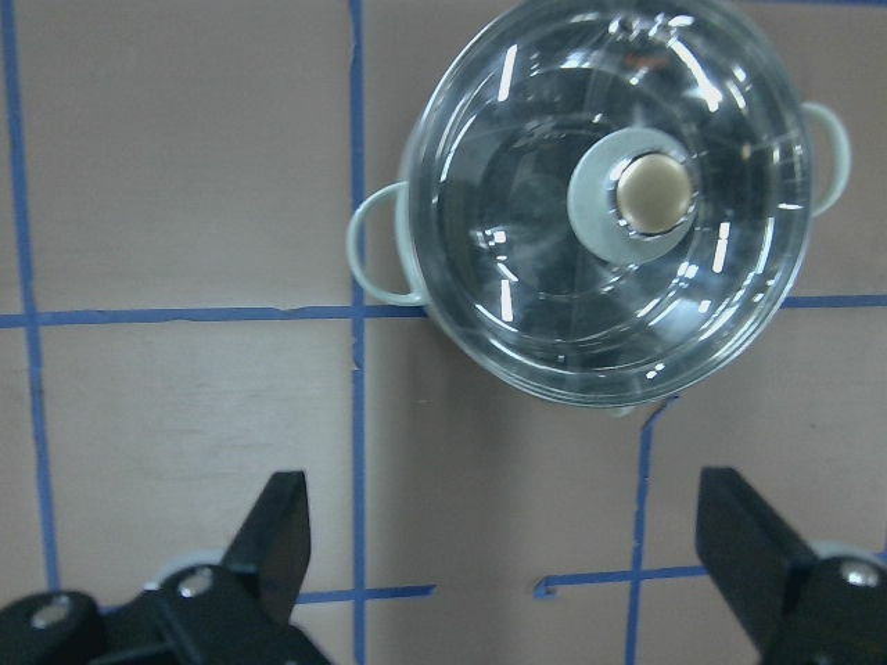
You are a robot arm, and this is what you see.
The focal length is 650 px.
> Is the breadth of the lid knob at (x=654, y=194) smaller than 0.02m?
no
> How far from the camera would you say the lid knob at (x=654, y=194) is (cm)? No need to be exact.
31cm
